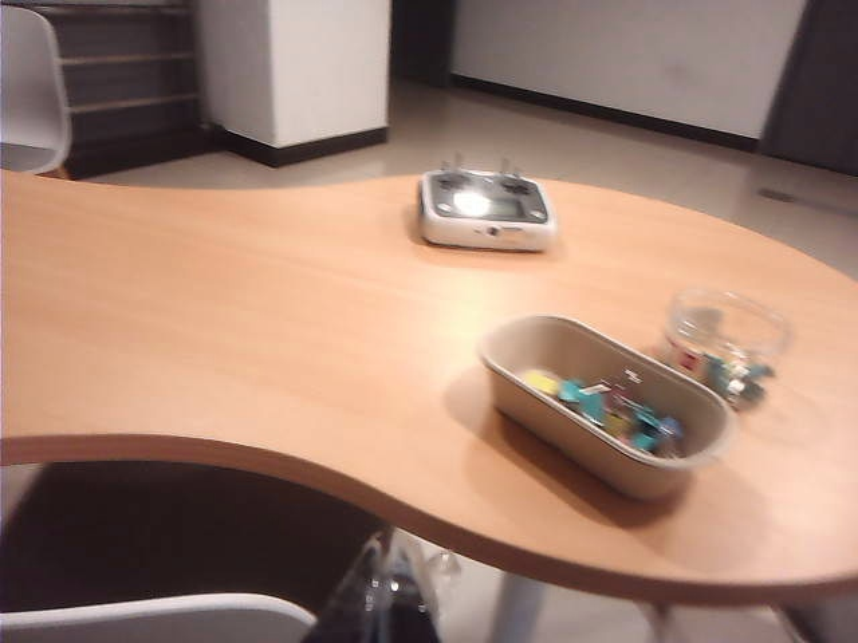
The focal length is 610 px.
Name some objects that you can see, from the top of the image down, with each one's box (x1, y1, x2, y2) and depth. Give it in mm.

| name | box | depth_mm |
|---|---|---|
| white chair | [0, 5, 71, 173] | 1816 |
| white remote controller | [418, 163, 556, 252] | 755 |
| beige loaf pan | [480, 315, 736, 500] | 517 |
| small colorful candy | [522, 370, 560, 397] | 496 |
| small colorful candy | [558, 379, 585, 406] | 486 |
| small colorful candy | [578, 383, 610, 426] | 466 |
| small colorful candy | [605, 384, 629, 414] | 468 |
| small colorful candy | [634, 407, 660, 438] | 450 |
| small colorful candy | [603, 410, 634, 438] | 445 |
| small colorful candy | [656, 417, 684, 458] | 444 |
| small colorful candy | [631, 431, 658, 451] | 440 |

